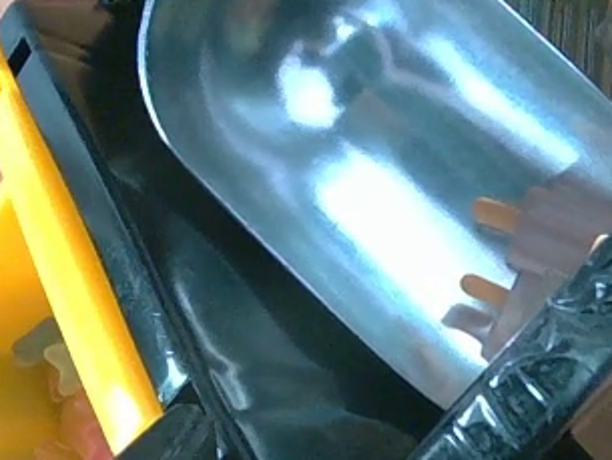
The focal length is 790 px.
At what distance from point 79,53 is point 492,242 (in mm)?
90

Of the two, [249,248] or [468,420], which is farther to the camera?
[249,248]

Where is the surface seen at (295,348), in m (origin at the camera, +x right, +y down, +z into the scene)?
(-0.001, 0.018, 0.123)

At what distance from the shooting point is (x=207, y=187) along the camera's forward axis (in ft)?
0.47

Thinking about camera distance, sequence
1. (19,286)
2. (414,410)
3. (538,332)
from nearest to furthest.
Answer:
(538,332) < (414,410) < (19,286)

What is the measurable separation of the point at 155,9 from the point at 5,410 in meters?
0.15

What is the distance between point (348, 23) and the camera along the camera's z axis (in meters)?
0.15

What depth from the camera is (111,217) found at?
125 mm

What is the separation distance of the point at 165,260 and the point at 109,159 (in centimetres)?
2.4

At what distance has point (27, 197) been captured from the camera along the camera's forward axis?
0.14 m

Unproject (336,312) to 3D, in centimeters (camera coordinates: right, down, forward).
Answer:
(0.5, 1.4, 13.7)

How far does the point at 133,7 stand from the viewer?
0.18m

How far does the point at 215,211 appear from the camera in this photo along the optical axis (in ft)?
0.47

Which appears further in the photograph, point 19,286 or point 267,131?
point 19,286

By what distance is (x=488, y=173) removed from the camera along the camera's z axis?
0.457 feet

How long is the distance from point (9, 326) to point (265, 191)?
13.8 centimetres

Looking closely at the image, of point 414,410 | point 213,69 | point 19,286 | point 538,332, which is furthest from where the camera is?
point 19,286

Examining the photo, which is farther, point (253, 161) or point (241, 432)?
point (253, 161)

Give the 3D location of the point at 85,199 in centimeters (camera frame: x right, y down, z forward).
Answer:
(-3.6, -0.5, 13.1)

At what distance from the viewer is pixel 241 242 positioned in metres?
0.14

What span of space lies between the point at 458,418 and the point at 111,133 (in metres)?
0.09

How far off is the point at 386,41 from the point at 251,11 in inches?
1.03

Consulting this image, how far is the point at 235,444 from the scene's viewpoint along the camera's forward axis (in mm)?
101
